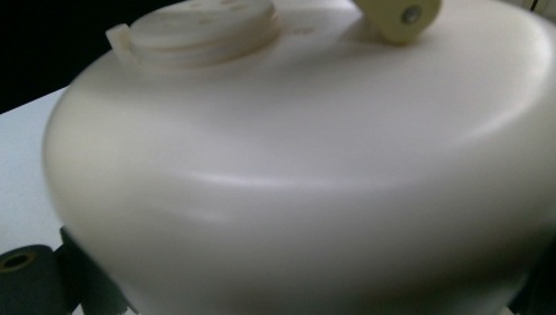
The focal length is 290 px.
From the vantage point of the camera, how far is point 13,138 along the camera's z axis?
0.911ft

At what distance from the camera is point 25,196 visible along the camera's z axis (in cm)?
20.8

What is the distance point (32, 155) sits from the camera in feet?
0.819

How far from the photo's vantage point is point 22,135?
11.03 inches

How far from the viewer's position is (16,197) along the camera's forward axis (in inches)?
8.20

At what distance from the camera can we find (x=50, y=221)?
185mm

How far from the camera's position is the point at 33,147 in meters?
0.260

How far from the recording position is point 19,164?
0.793ft
